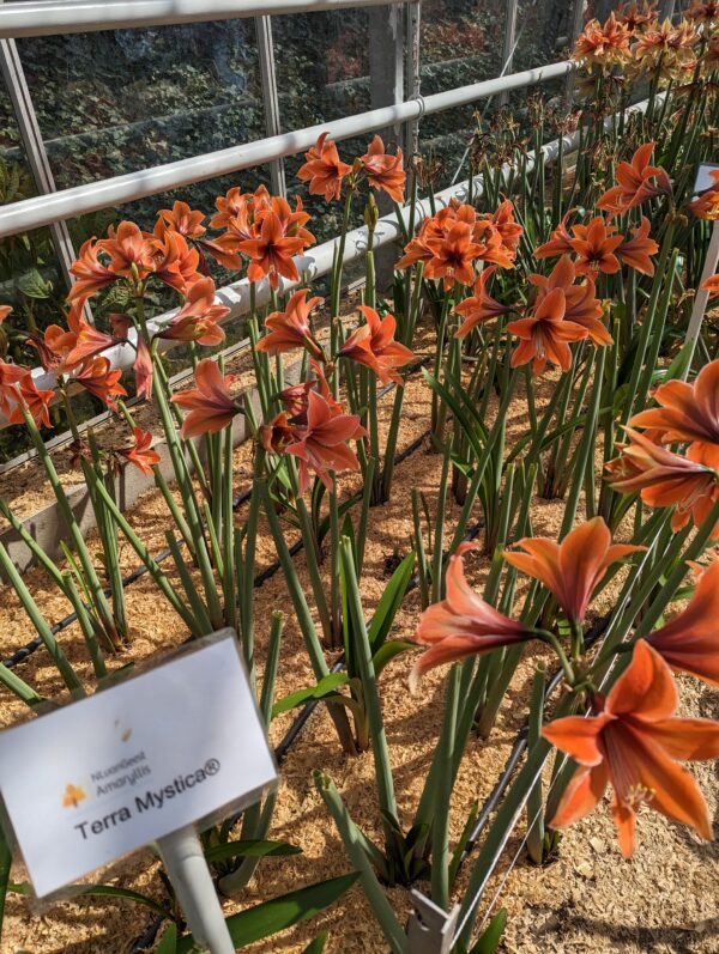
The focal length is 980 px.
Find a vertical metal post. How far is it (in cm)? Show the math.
Location: (270, 97)
Endpoints: (263, 17), (279, 194)
Size in pixels = √((279 - 263)² + (194 - 17)²) = 178 px
Actual size ≈ 43.8 cm
Distance = focal length × actual size / size in pixels = 980 × 43.8 / 178 = 241.1 cm
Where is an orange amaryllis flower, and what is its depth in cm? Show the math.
Location: (461, 624)
Endpoints: (410, 687), (483, 600)
Size in pixels = √((483 - 410)² + (687 - 600)²) = 114 px
Actual size ≈ 8.9 cm
Distance = focal length × actual size / size in pixels = 980 × 8.9 / 114 = 76.5 cm
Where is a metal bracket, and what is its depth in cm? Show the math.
Location: (430, 925)
Endpoints: (421, 892), (436, 953)
Size in pixels = √((436 - 421)² + (953 - 892)²) = 63 px
Actual size ≈ 5.8 cm
Distance = focal length × actual size / size in pixels = 980 × 5.8 / 63 = 90.2 cm
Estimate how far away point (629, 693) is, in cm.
67.5
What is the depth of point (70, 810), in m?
0.719
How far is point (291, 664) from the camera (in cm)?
156.4
